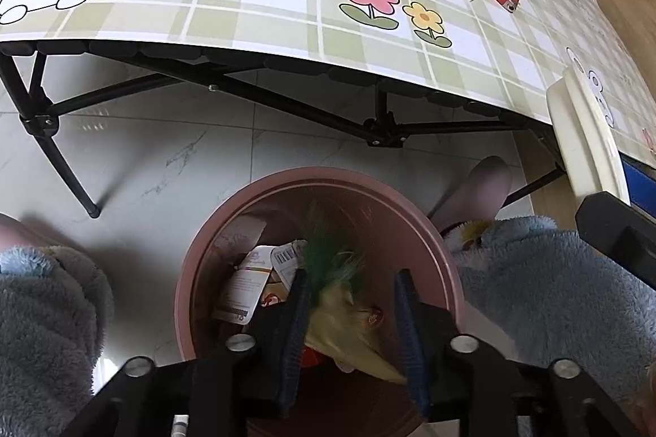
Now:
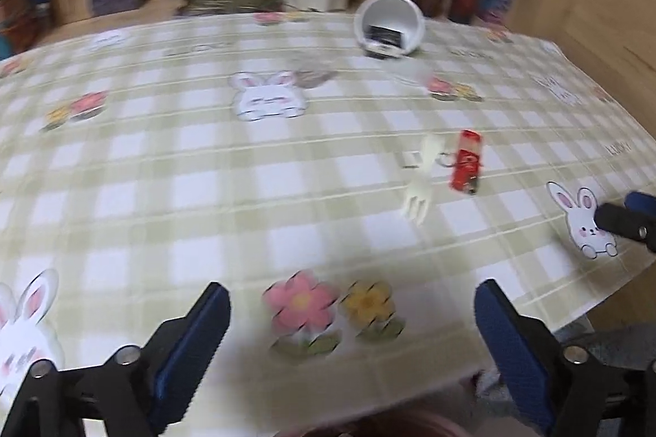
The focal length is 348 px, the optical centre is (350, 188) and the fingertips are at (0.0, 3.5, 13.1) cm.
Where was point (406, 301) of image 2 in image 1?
[454, 33]
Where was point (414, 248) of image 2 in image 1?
[464, 9]
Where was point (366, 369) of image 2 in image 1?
[418, 55]
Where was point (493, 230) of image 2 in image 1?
[523, 40]
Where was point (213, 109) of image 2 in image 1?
out of view
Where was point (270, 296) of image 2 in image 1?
out of view
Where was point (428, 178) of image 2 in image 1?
out of view
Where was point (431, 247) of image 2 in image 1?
[477, 16]
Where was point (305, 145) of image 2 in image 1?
out of view
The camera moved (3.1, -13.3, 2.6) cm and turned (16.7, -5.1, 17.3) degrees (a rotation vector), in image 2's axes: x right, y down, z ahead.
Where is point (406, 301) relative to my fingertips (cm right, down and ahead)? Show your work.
Same point in image 1: (454, 33)
Lens distortion: too large to triangulate
Estimated depth ≈ 20.8 cm
Right of the camera ≈ 3.6 cm
Down from the camera ≈ 7.1 cm
From the fingertips = (right, down, depth) − fingertips = (3.6, 7.1, 20.8) − (0.0, 3.5, 13.1) = (3.6, 3.6, 7.7) cm
Between the fingers? no
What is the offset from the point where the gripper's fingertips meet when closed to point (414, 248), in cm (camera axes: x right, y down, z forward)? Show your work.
Same point in image 1: (464, 9)
Lens distortion: too large to triangulate
Estimated depth ≈ 23.7 cm
Right of the camera ≈ 4.5 cm
Down from the camera ≈ 4.2 cm
From the fingertips = (right, down, depth) − fingertips = (4.5, 4.2, 23.7) − (0.0, 3.5, 13.1) = (4.5, 0.7, 10.6) cm
Between the fingers? no
